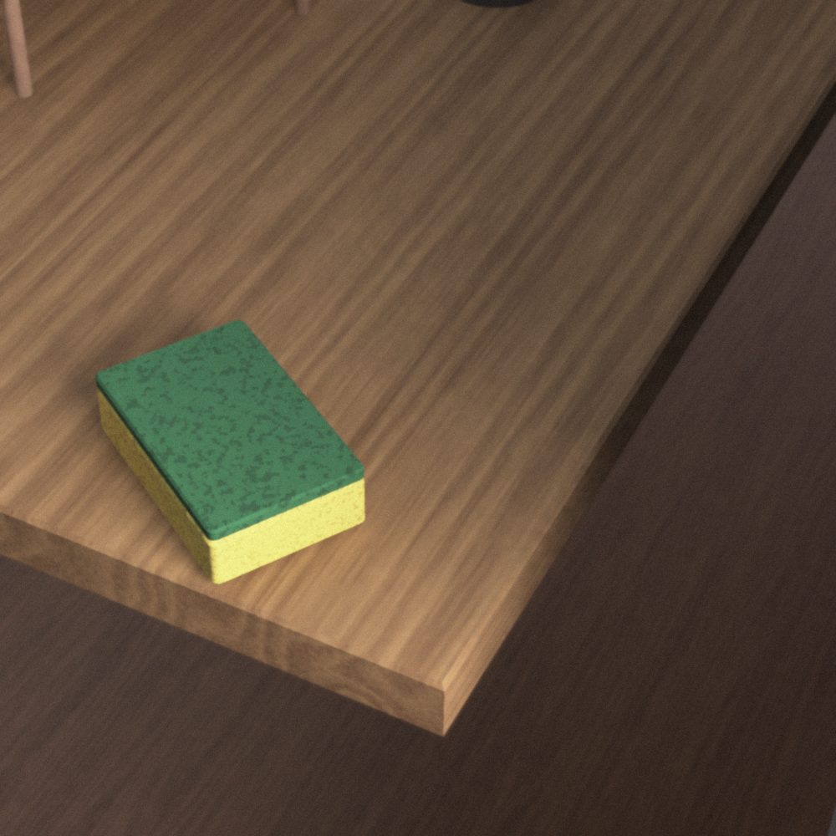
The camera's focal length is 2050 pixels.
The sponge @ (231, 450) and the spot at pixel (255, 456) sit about 1.0 centimetres from each other.
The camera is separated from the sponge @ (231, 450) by 77.4 centimetres.
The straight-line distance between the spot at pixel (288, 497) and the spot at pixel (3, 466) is 12.8 centimetres.
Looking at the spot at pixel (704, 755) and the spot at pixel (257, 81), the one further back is the spot at pixel (704, 755).
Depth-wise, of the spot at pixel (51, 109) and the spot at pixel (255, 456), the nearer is the spot at pixel (255, 456).
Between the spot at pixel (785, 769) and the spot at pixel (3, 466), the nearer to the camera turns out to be the spot at pixel (3, 466).
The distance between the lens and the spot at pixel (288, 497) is 75.6 centimetres.
